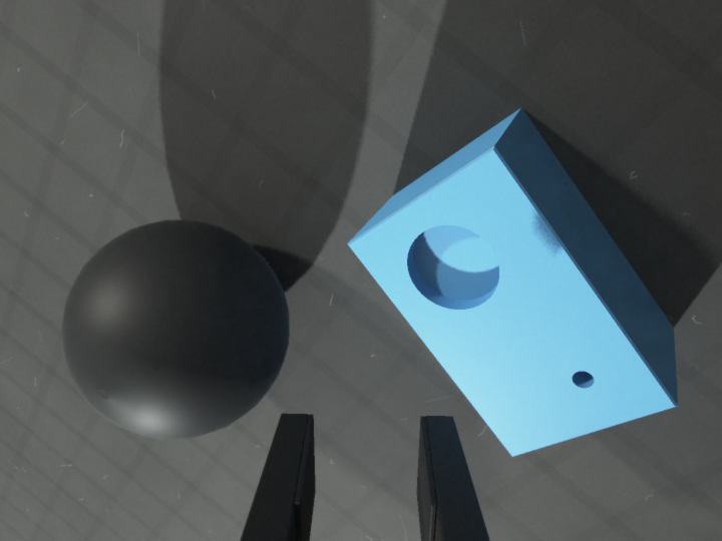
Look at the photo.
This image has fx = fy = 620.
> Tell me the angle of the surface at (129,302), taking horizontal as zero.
50 degrees.
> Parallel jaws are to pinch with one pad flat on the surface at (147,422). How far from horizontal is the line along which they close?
67 degrees.
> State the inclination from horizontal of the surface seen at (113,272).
62 degrees.
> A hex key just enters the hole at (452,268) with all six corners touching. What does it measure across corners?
0.022 m.
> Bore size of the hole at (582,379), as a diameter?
0.005 m.
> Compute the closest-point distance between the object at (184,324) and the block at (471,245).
0.036 m.
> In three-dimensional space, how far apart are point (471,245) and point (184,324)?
0.076 m.
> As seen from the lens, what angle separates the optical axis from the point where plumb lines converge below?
36 degrees.
